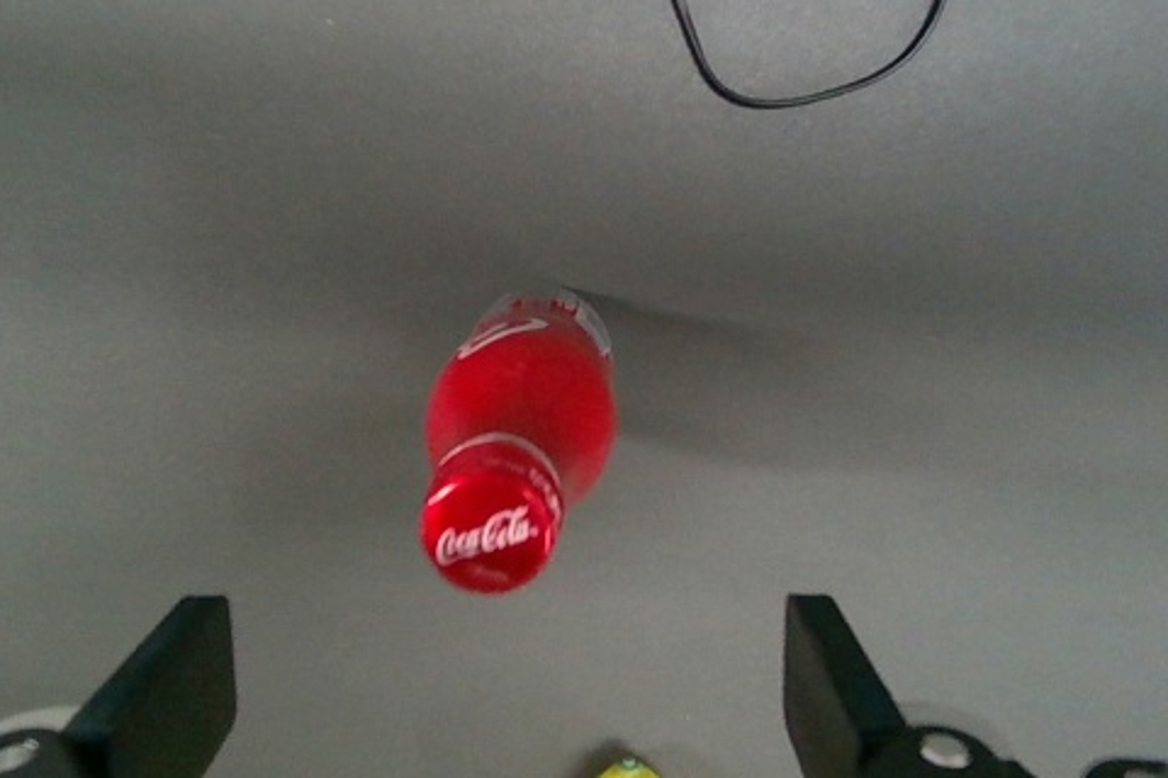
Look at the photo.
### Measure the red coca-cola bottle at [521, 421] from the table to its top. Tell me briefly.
In this pose, the height of the red coca-cola bottle at [521, 421] is 7.1 inches.

